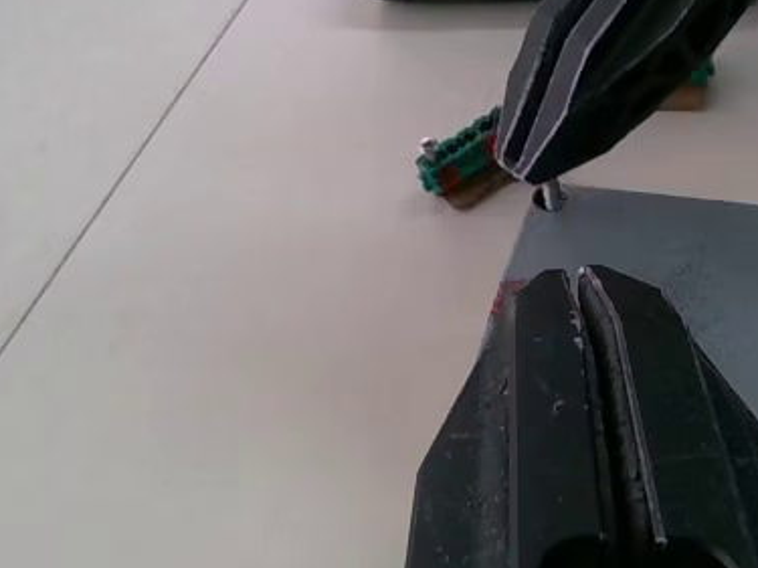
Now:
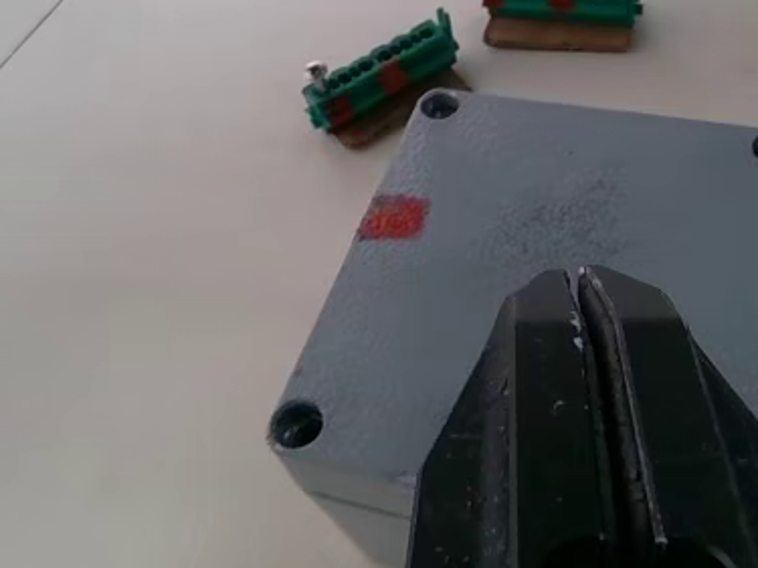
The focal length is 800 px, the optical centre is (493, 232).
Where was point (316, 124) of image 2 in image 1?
[427, 188]
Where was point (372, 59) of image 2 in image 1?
[475, 130]
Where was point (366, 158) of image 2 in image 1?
[473, 217]
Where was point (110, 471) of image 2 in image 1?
[279, 503]
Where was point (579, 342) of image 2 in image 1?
on the gripper
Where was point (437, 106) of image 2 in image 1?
[548, 198]
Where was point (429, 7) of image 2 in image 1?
hidden
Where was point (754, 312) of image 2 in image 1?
out of view
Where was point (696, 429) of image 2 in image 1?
on the gripper
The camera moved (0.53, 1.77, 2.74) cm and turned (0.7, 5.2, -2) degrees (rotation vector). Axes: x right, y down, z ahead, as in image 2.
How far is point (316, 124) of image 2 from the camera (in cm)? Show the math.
Same point in image 1: (427, 188)
Lens distortion: small
With the camera's turn undone = (427, 188) rotated by (-0.7, -5.2, 2) degrees = (355, 194)
Shift in y = 194 - 124 = 70 px
Pixels from centre = 194 - 232 = -38 px
Depth = (focal length * move down - pixels from centre * move ahead) / shift = (800 * 1.77 - (-38) * 2.74) / 70 = (1416 - (-104.12)) / 70 = 1520.12 / 70 = 21.7 cm
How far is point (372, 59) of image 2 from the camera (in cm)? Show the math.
Same point in image 1: (475, 130)
Lens distortion: small
With the camera's turn undone = (475, 130) rotated by (-0.7, -5.2, 2) degrees = (406, 138)
Shift in y = 138 - 59 = 79 px
Pixels from centre = 138 - 232 = -94 px
Depth = (focal length * move down - pixels from centre * move ahead) / shift = (800 * 1.77 - (-94) * 2.74) / 79 = (1416 - (-257.56)) / 79 = 1673.56 / 79 = 21.2 cm
